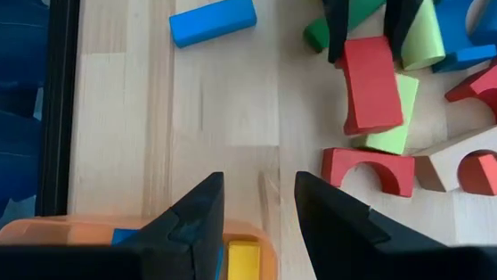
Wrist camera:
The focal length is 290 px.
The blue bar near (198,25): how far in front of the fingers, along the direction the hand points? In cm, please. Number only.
17.0
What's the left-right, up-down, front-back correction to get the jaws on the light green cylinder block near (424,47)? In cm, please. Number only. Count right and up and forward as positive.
(+13.6, +4.2, +13.7)
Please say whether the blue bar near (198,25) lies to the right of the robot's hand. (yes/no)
no
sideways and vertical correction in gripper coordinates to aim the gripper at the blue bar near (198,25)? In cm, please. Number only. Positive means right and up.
(-4.4, +5.7)
